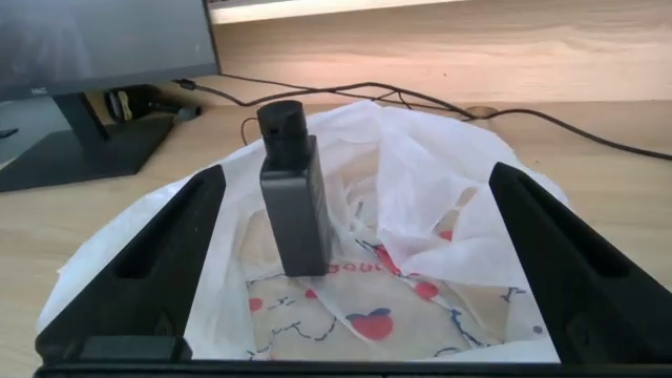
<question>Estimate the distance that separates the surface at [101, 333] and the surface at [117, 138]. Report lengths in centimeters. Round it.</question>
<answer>approx. 59 cm</answer>
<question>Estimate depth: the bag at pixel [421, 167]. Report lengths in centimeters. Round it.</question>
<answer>approx. 29 cm</answer>
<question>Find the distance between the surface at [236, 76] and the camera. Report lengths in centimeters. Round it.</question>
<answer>approx. 61 cm</answer>
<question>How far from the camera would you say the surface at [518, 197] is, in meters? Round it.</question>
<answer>approx. 0.10 m</answer>
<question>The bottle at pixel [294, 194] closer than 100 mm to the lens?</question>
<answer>no</answer>
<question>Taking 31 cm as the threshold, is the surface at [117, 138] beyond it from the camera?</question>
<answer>yes</answer>
